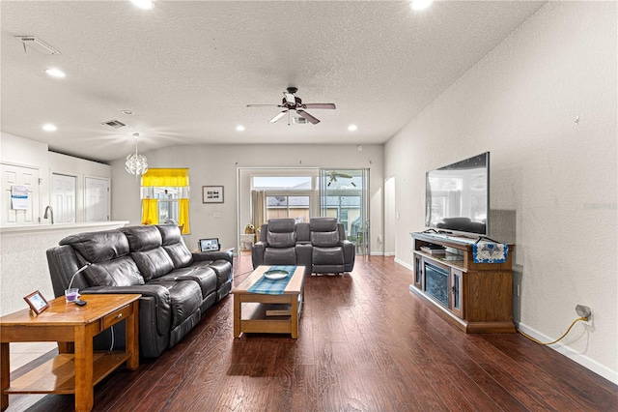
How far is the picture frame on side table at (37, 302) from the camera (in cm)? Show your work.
Edge pixels: (30, 292), (43, 311)
Physical span ~ 12.9 cm
Span in pixels = sqrt((43 - 30)**2 + (311 - 292)**2) = 23 px
Focal length ~ 320 px
Distance = focal length * physical span / span in pixels = 320 * 12.9 / 23 = 179.5 cm
